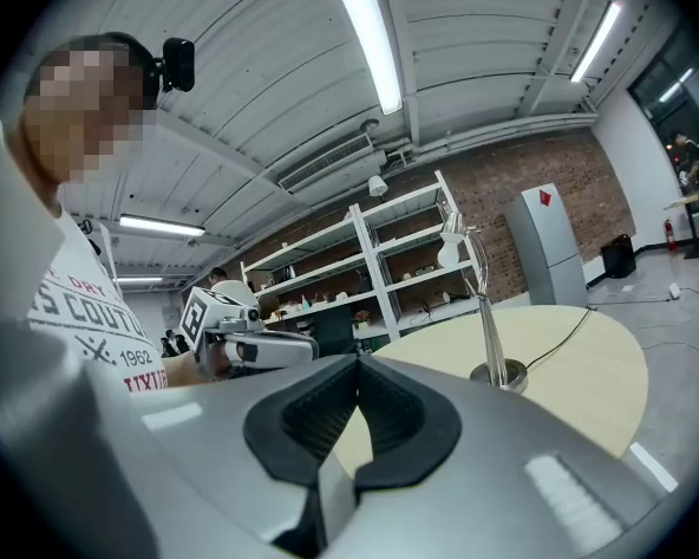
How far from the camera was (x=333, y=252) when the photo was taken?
103.79 inches

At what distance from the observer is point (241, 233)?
10.850 feet

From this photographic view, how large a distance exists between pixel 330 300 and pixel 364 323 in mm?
484

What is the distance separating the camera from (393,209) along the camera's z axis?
6.166 ft

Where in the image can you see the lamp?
(492, 314)

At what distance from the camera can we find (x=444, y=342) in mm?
732

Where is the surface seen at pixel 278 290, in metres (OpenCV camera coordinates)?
(-0.979, 0.151, 2.373)

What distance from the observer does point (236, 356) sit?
166 mm

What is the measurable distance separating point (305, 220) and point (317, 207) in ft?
1.146

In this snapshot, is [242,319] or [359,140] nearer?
[242,319]

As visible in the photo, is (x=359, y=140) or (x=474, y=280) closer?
(x=359, y=140)

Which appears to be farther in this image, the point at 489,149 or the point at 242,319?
the point at 489,149

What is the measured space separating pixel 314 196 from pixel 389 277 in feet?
5.007

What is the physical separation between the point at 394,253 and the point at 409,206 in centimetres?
62.9

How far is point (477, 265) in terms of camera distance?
4.659ft

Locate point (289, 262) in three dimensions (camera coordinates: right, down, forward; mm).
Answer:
(-982, -265, 2863)

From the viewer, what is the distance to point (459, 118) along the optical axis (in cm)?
159.8

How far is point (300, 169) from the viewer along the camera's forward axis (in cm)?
184.7
